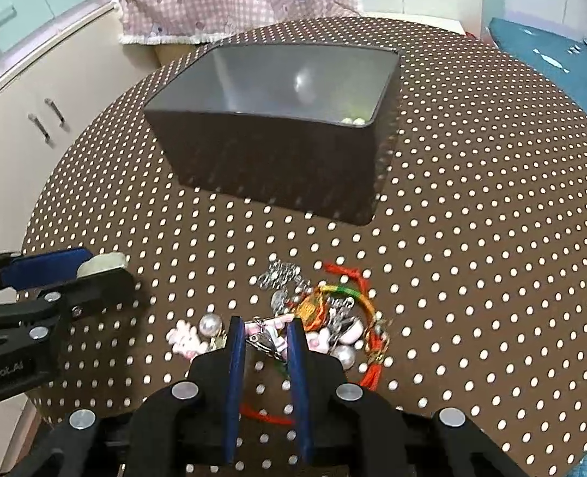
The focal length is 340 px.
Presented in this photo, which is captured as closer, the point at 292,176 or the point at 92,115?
the point at 292,176

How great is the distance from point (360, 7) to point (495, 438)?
141.2 centimetres

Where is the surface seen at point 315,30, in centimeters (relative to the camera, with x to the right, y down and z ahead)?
(3.5, -27.8, 38.9)

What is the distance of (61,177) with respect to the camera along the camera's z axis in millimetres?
279

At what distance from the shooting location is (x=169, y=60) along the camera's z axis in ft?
3.362

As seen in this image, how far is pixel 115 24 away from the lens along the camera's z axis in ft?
2.698

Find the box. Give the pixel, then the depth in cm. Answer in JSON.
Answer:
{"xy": [282, 145], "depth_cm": 16.4}

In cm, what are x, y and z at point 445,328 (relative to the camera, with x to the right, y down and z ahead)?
(7.4, 4.3, 14.7)

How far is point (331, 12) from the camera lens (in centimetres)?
109.5

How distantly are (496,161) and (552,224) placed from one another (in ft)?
0.209

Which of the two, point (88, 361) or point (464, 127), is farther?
point (464, 127)

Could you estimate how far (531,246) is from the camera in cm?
16.3

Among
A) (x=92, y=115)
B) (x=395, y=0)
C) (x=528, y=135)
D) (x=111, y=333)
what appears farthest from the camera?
(x=395, y=0)

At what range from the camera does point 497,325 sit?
142 millimetres

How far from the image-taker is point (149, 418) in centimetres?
6.3

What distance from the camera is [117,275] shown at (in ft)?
0.467

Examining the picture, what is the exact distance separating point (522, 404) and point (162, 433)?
15.2 cm

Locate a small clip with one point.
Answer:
(265, 337)

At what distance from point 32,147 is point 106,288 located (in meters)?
0.863
